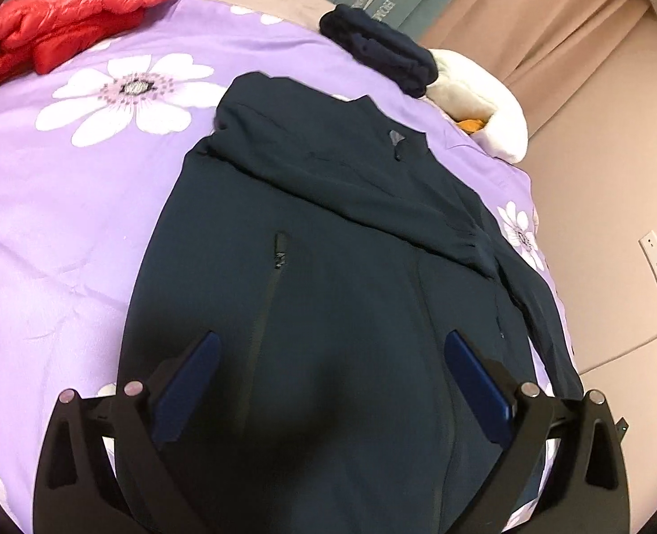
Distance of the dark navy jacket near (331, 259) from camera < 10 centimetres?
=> No
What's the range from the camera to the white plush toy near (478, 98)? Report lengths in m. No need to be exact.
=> 0.64 metres
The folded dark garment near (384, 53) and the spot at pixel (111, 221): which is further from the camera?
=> The folded dark garment near (384, 53)
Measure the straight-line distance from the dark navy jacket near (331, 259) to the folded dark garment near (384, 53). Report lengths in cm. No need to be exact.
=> 59 centimetres
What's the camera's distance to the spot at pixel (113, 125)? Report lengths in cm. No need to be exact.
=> 22 centimetres
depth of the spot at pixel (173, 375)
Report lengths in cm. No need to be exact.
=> 8 centimetres
